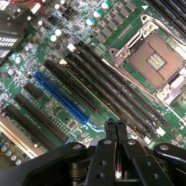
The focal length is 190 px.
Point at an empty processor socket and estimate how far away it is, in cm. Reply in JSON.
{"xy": [156, 59], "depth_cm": 23.4}
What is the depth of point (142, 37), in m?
0.23
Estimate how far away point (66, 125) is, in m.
0.25
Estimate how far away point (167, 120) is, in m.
0.24
